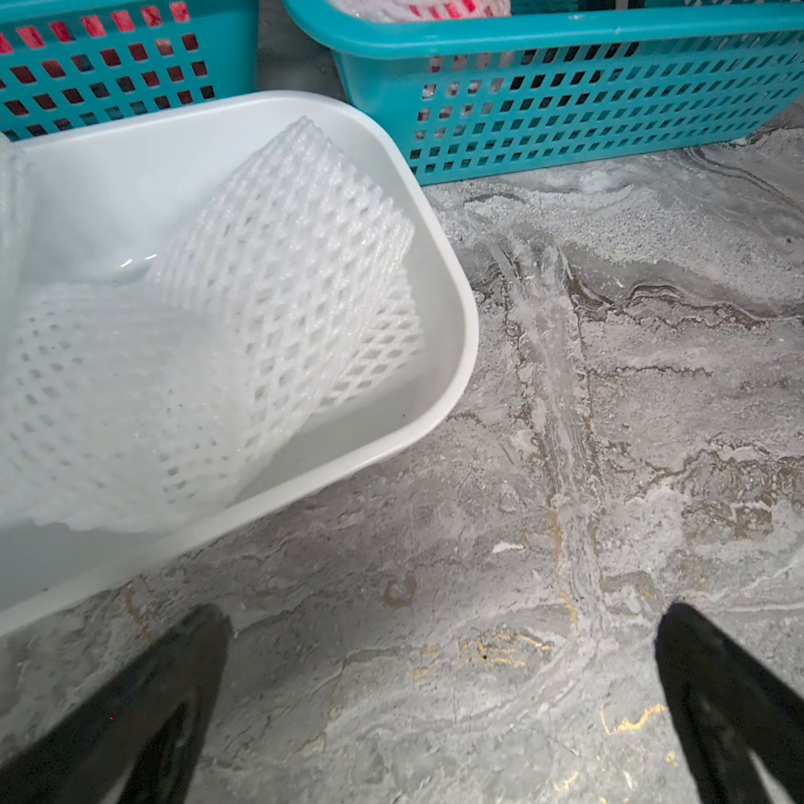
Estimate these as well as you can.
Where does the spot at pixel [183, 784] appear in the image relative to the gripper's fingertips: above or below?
below
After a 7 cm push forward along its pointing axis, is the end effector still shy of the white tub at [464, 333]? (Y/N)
Y
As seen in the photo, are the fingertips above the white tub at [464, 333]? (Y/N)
N
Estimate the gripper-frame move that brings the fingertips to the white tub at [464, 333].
0.7 cm to the right, 2.6 cm up and 9.6 cm forward
